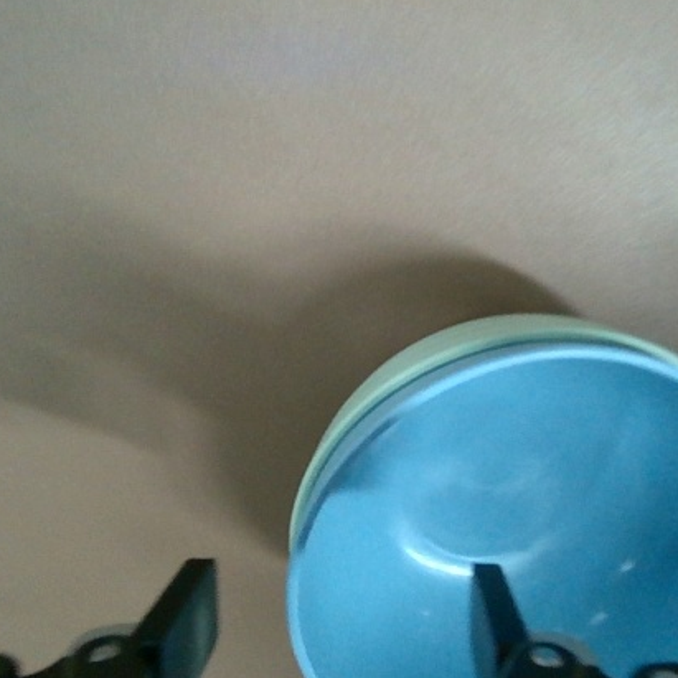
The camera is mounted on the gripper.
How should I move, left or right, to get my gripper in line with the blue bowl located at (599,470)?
right
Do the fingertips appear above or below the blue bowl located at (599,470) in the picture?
below
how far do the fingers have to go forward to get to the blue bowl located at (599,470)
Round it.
approximately 5 cm
